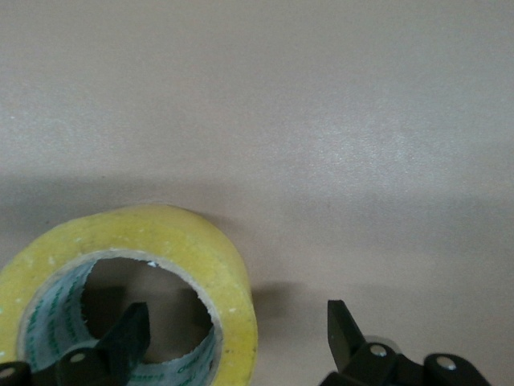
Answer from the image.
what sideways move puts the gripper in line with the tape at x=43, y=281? About 71 mm to the left.
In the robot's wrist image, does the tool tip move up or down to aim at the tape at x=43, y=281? Up.
